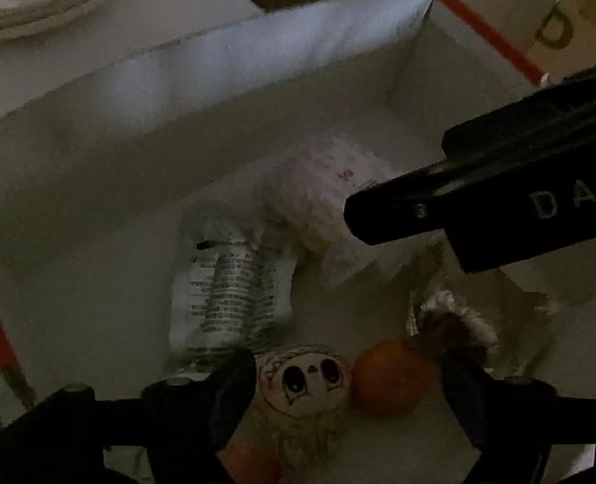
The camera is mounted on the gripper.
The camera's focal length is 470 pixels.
<question>Estimate the camera's range to the silver packet at (x=227, y=292).</question>
<answer>8.8 inches</answer>
<question>Estimate the camera's range to the white cardboard box at (x=205, y=80).</question>
<answer>8.1 inches</answer>
<question>Estimate the camera's range to the small doll at (x=302, y=380).</question>
<answer>7.6 inches</answer>
<question>Estimate the camera's range to the white barcode packet at (x=324, y=192).</question>
<answer>8.7 inches</answer>
<question>Estimate the camera's range to the spot at pixel (x=76, y=180).</question>
<answer>7.8 inches</answer>
<question>Estimate the camera's range to the spot at pixel (x=320, y=214).</question>
<answer>8.6 inches</answer>
<question>What's nearer the camera in this picture, the spot at pixel (x=315, y=355) or the spot at pixel (x=344, y=287)?</question>
<answer>The spot at pixel (x=315, y=355)</answer>
